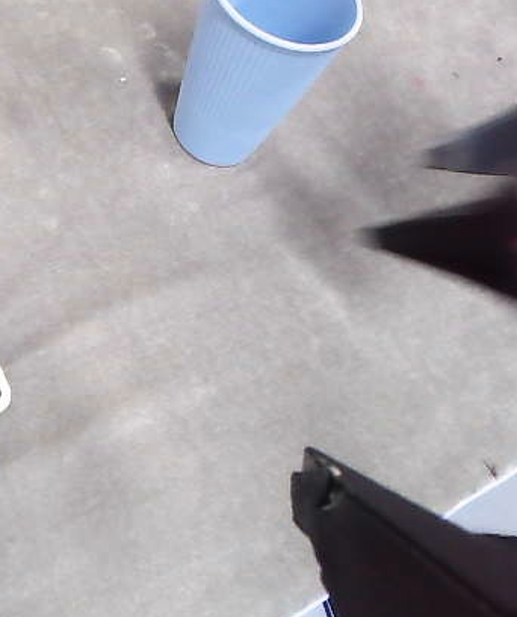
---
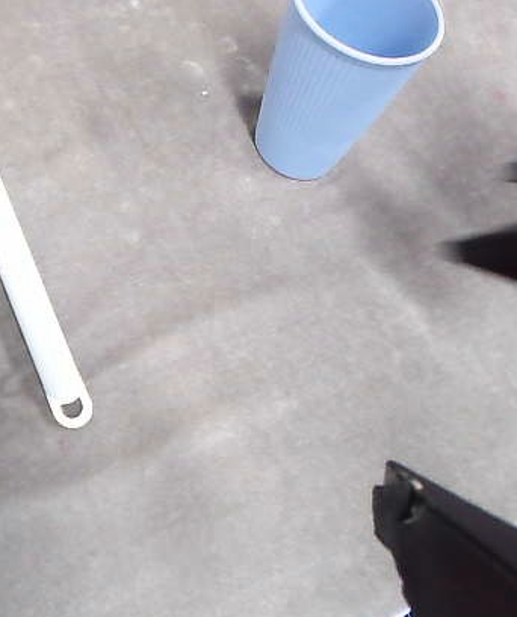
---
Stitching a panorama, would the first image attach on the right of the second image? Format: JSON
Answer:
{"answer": "yes"}
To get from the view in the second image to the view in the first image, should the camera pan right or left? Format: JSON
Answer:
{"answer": "right"}
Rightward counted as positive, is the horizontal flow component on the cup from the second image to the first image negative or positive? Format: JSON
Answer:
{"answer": "negative"}
